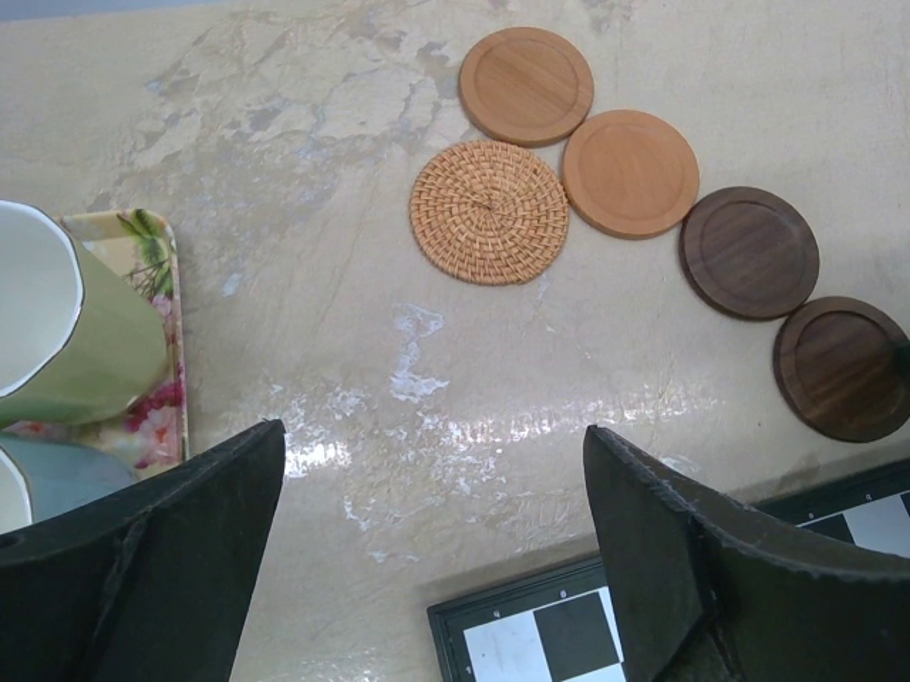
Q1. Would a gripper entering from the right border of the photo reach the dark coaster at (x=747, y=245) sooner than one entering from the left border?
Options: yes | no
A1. yes

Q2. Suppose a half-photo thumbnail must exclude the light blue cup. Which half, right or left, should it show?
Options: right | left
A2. right

